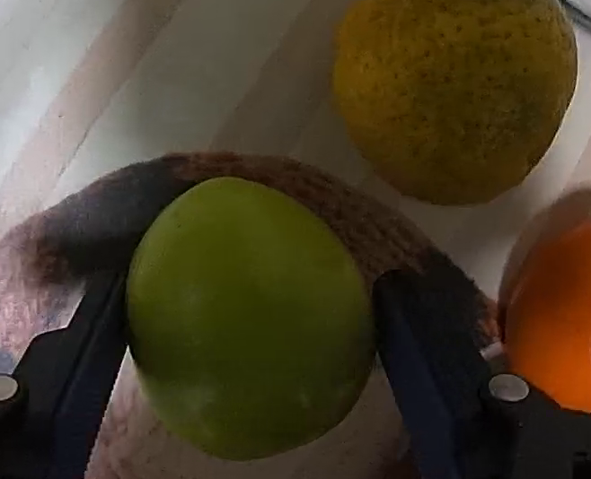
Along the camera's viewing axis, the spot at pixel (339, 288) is 10.4cm out.
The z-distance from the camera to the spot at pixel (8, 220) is 11.3cm.
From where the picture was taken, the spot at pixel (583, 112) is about 14.4cm away.
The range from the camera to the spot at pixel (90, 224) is 11.8cm.
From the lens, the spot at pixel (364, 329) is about 10.8cm away.
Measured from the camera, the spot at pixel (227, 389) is 9.8cm away.
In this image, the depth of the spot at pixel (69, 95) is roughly 11.1cm.
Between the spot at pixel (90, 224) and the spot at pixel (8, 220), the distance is 1.9cm.
